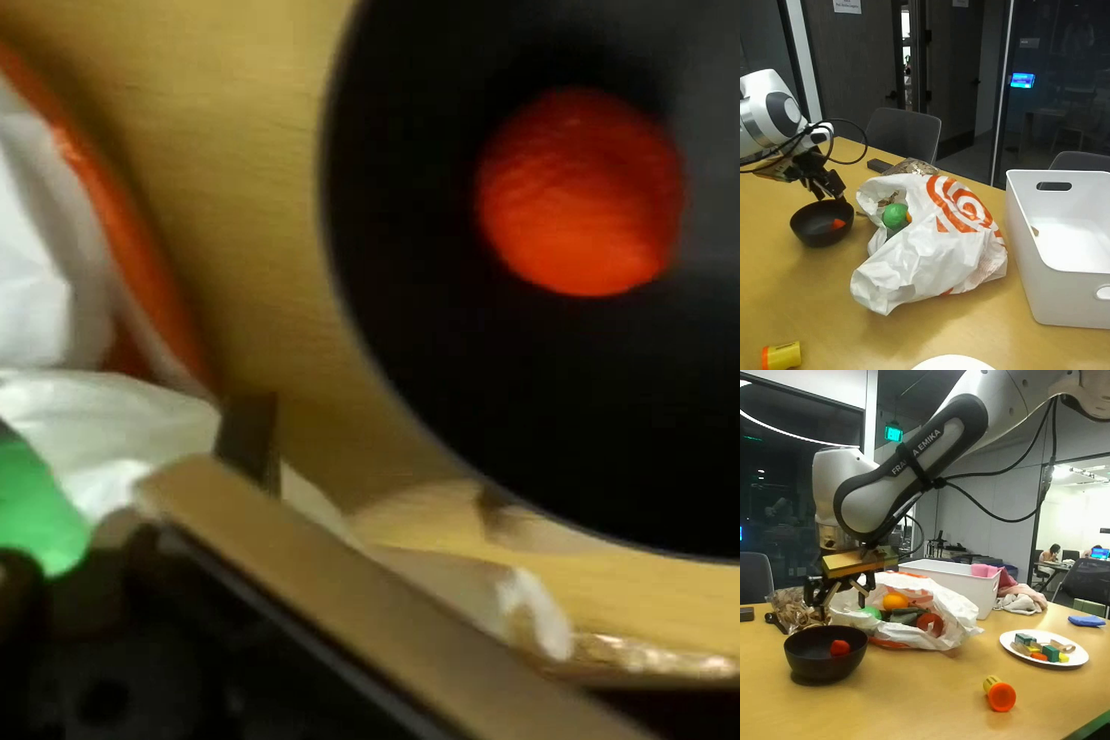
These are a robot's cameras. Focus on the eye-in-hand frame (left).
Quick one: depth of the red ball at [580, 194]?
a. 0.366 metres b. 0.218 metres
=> b
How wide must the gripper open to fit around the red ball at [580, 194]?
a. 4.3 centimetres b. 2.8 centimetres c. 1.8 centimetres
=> a
